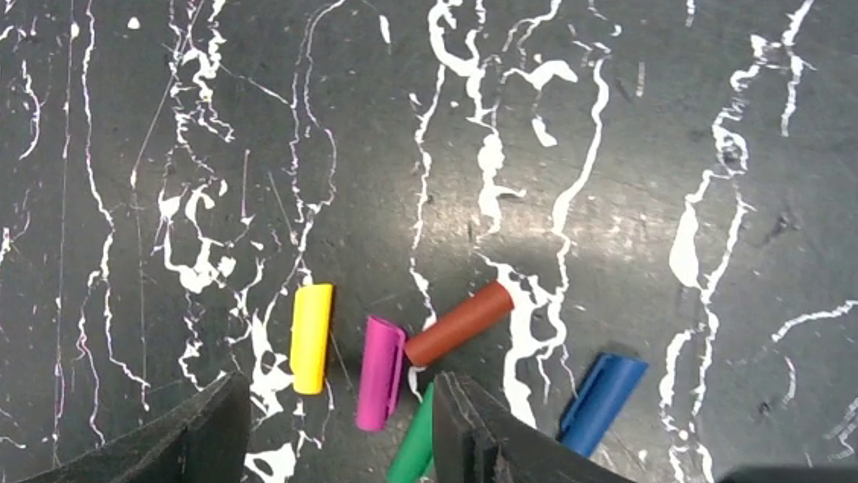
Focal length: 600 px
[request] From the wrist camera view, how far is the magenta cap seen at (382, 339) from the fingertips? Roughly is fine.
[reply] ~0.07 m
[request] If the end effector travels 0.04 m straight along where it's pointed, does it stop short of the yellow cap seen at (312, 300)?
[reply] yes
[request] Which way must you shift to be aligned with the yellow cap seen at (312, 300): left or right?
[reply] left
